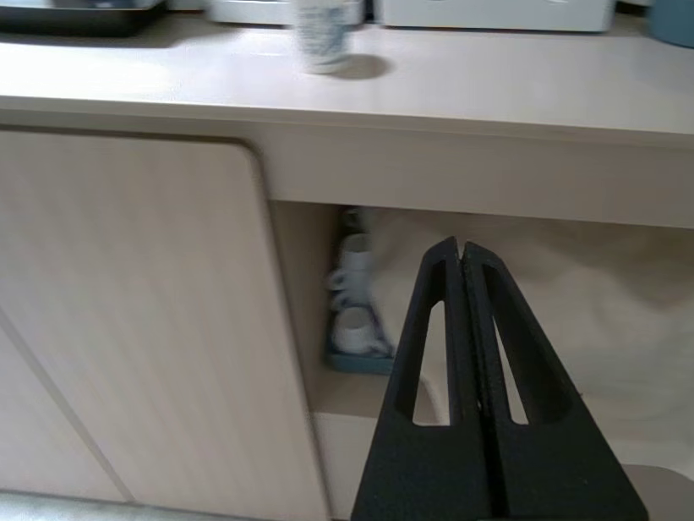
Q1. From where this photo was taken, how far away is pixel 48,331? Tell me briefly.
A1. Looking through the camera, pixel 48,331 is about 81.1 cm away.

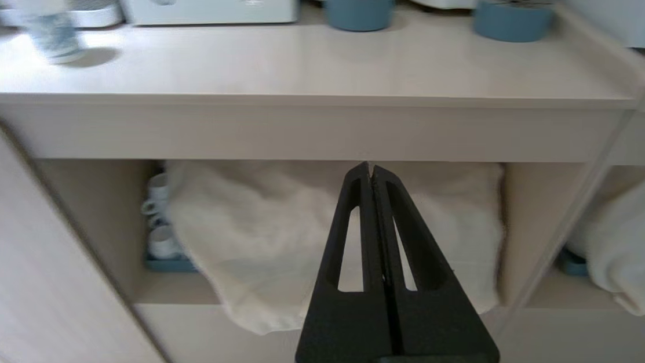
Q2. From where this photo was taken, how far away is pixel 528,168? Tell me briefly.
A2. Looking through the camera, pixel 528,168 is about 69.1 cm away.

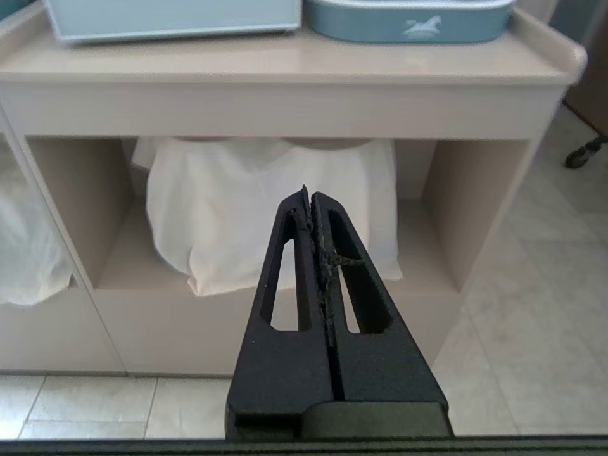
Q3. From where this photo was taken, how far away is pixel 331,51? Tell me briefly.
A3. Looking through the camera, pixel 331,51 is about 63.5 cm away.

